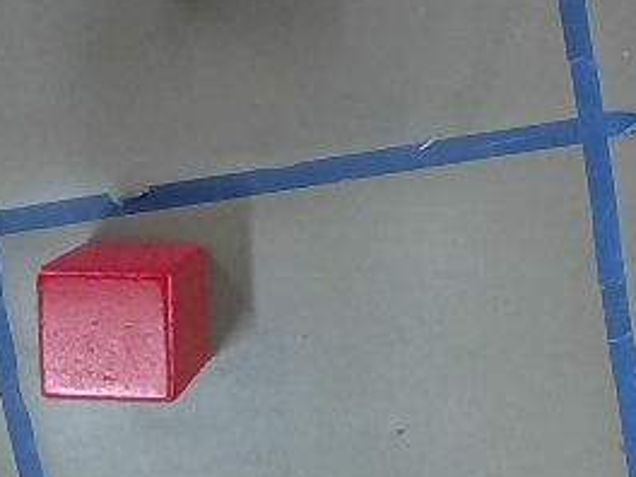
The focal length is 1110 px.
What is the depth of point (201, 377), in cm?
43.7
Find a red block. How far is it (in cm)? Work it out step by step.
Location: (124, 304)
Edge pixels: (39, 322), (208, 322)
Size in the image = 208 - 39 = 169 px
True size ≈ 6.1 cm
Distance from the camera = focal length * true size / size in the image = 1110 * 6.1 / 169 = 40.1 cm
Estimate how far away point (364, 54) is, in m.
0.412
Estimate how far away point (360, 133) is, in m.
0.418
